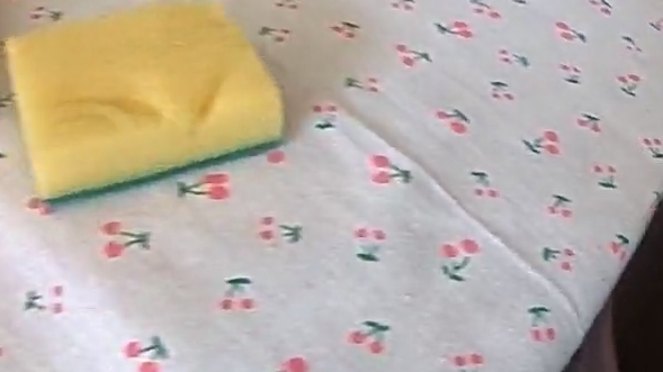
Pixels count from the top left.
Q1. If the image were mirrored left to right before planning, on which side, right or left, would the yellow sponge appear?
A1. Right.

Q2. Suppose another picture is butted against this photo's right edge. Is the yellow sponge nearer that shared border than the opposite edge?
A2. No.

